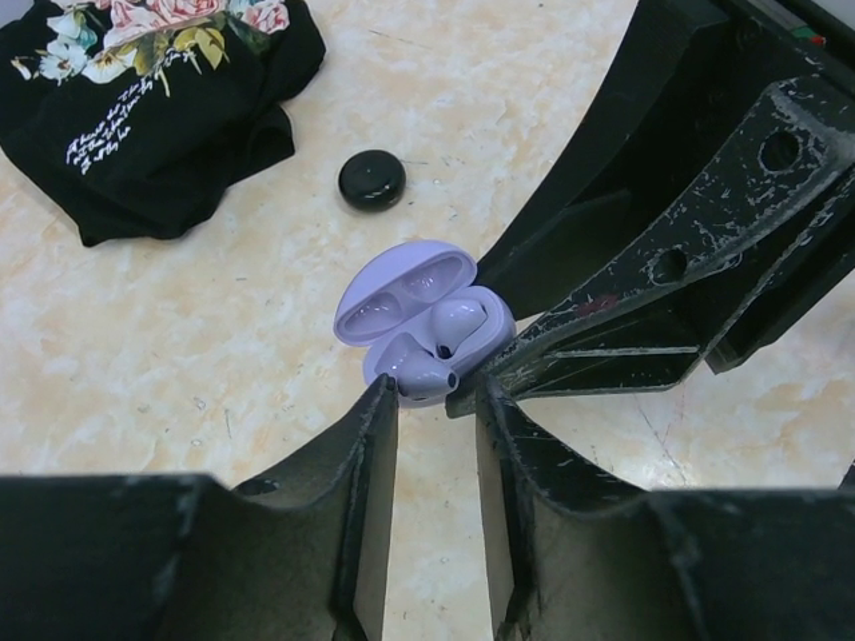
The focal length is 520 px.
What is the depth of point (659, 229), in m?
0.12
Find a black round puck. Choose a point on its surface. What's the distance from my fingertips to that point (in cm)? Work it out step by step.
Where the fingertips would meet: pixel (437, 388), depth ≈ 14.9 cm
Black round puck: pixel (372, 179), depth ≈ 36.5 cm
Forward = object depth - fingertip depth = 36.5 - 14.9 = 21.6 cm
Right of the fingertips ≈ -4.4 cm
Down from the fingertips ≈ -11.8 cm
Distance = √(forward² + right² + down²) = √(21.6² + (-4.4)² + (-11.8)²) = 25.0 cm
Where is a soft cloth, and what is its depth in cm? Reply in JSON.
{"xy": [138, 103], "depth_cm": 35.4}
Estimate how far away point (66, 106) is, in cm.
37.0
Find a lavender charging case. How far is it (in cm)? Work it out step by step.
Position in the image: (388, 303)
Edge pixels: (375, 259), (459, 376)
Span in the image = √((459 - 375)² + (376 - 259)²) = 144 px
True span ≈ 4.2 cm
Depth = focal length · true span / span in the image = 520 · 4.2 / 144 = 15.2 cm
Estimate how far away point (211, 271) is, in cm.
37.2
